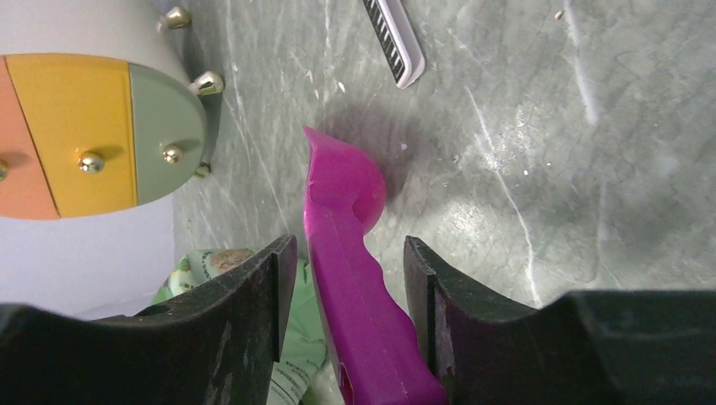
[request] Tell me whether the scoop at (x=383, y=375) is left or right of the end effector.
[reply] Right.
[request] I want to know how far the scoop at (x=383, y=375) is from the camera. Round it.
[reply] 3 inches.
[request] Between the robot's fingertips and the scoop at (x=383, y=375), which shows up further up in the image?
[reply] The robot's fingertips.
